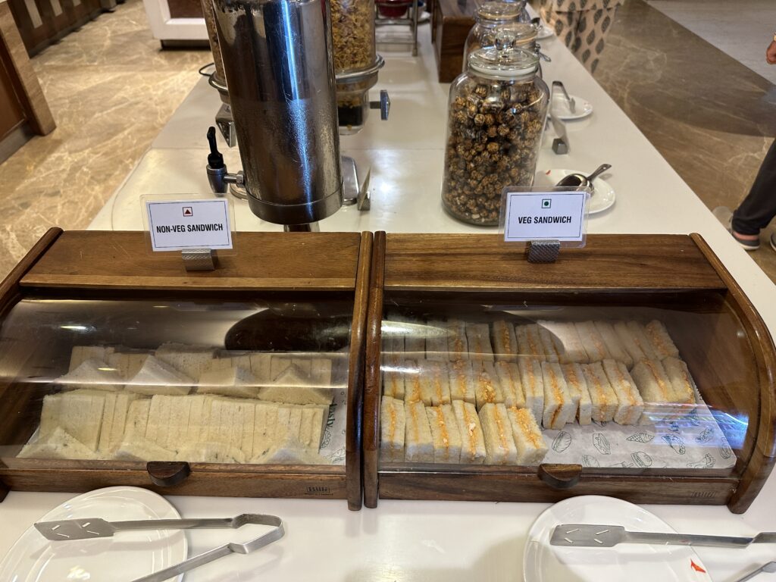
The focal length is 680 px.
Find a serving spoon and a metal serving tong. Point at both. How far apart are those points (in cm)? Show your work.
Serving spoon: pixel (583, 178), depth ~ 112.8 cm
Metal serving tong: pixel (114, 527), depth ~ 67.1 cm
Offset across the image ~ 72.2 cm
Depth offset = 112.8 - 67.1 = 45.7 cm
Straight-line distance = sqrt(offset across the image**2 + depth offset**2) = sqrt(72.2**2 + 45.7**2) = 85.4 cm
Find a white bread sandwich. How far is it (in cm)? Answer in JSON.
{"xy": [57, 448], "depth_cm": 73.3}
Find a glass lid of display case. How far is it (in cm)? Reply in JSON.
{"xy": [567, 383], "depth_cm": 78.4}
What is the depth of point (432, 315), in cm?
80.3
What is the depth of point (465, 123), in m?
0.926
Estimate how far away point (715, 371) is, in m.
0.760
